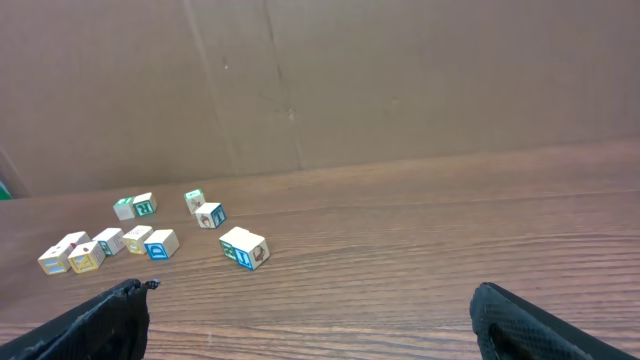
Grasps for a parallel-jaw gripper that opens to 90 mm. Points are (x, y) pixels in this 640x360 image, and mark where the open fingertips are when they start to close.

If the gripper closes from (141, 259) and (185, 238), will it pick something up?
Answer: Yes

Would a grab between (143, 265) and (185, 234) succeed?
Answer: Yes

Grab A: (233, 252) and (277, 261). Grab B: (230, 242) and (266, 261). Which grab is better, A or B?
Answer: B

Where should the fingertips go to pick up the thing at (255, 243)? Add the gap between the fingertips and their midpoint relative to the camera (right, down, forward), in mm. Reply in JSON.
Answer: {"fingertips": [[226, 268], [267, 242]], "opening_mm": 63, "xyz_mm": [-90, 98, 421]}

